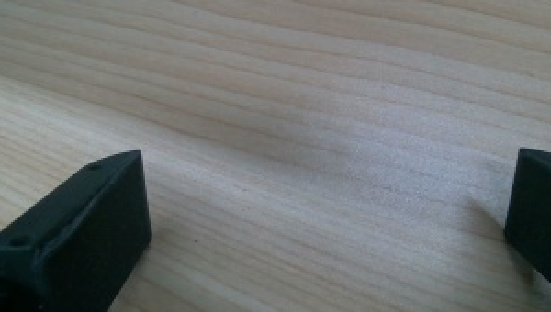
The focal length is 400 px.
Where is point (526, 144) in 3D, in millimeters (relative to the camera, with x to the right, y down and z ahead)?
(65, -3, 101)

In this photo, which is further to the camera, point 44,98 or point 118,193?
point 44,98

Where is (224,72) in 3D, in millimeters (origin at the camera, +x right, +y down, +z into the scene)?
(-14, -24, 111)

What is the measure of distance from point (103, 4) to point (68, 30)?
0.043 ft

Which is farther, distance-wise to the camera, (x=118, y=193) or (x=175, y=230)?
(x=175, y=230)

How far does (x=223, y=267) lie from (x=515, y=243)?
0.216 ft

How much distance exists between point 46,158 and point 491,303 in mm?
110

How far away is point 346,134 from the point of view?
0.103 metres

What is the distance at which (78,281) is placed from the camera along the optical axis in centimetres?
6.1

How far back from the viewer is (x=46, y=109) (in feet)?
0.353

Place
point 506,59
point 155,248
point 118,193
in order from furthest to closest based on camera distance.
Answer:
point 506,59, point 155,248, point 118,193

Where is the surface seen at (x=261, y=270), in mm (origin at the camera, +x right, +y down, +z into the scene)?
(-3, 25, 89)

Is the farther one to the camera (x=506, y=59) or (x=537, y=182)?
(x=506, y=59)

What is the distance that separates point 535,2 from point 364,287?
0.344ft

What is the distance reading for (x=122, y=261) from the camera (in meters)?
0.074

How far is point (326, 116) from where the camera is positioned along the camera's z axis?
0.345 feet

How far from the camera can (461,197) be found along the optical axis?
9.5 centimetres

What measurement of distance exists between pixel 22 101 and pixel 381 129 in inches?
3.78

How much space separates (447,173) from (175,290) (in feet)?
0.228

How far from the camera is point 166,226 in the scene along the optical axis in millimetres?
94

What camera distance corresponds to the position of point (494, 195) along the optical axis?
9.5 cm

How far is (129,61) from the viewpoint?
0.373 feet

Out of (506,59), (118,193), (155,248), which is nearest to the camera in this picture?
(118,193)
